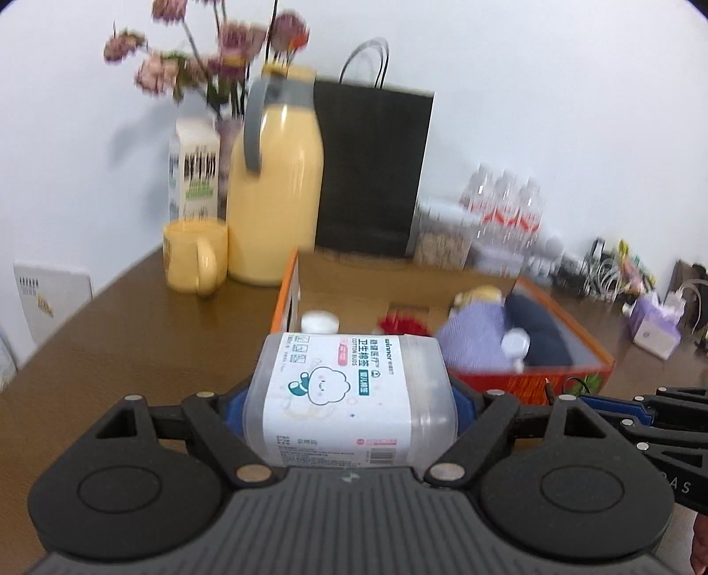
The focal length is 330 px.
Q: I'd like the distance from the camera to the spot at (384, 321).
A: That's 0.295 meters.
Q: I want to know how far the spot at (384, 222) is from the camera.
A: It's 0.580 meters away.
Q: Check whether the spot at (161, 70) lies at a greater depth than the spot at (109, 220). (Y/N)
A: N
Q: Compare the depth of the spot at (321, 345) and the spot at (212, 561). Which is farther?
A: The spot at (321, 345) is further.
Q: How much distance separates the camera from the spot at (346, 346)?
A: The spot at (346, 346) sits about 0.120 meters away.
